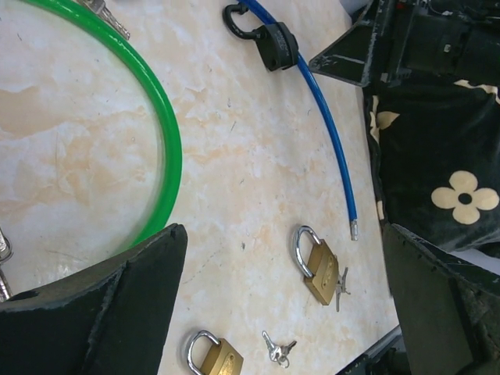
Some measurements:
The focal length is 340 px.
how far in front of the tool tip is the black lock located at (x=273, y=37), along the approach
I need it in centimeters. 31.4cm
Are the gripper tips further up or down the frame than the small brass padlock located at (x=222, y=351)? Up
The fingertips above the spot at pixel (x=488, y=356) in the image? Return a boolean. True
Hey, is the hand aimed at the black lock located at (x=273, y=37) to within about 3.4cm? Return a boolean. False
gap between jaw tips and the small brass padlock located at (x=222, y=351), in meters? 0.164m
